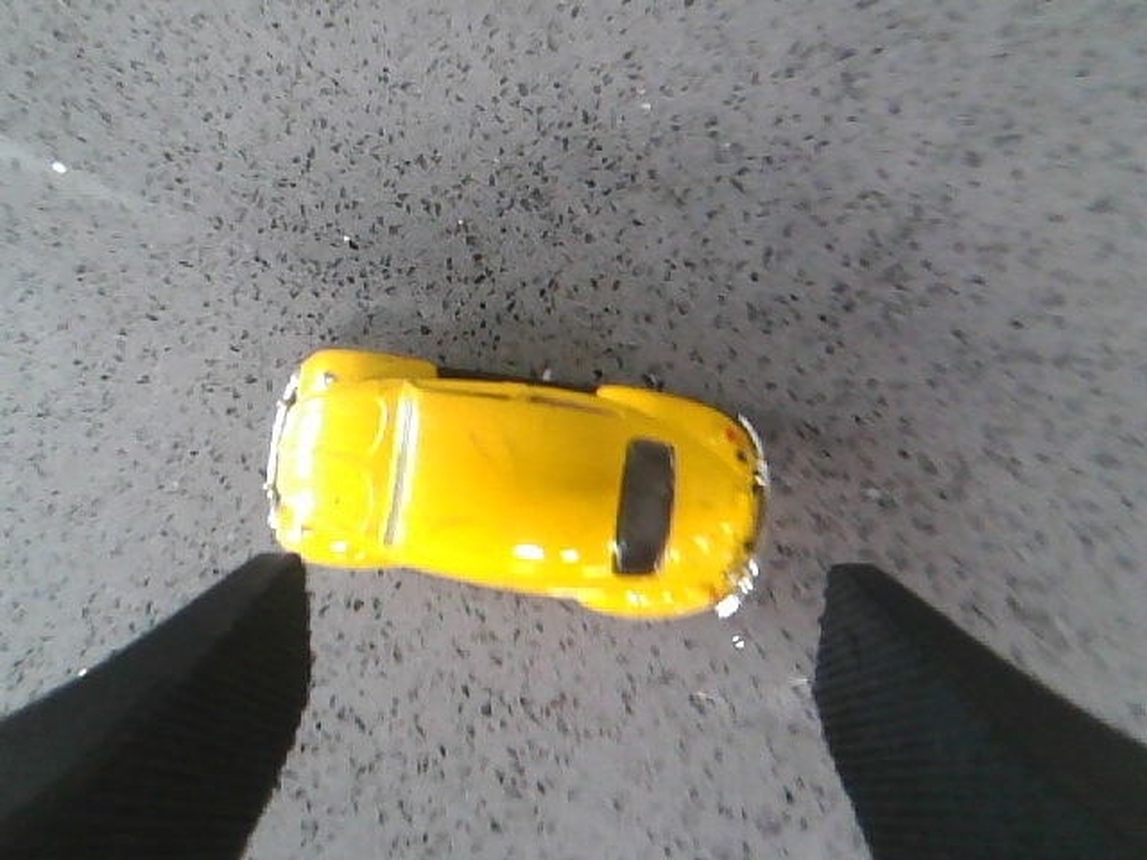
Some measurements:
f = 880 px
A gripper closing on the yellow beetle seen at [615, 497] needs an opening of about 0.04m.
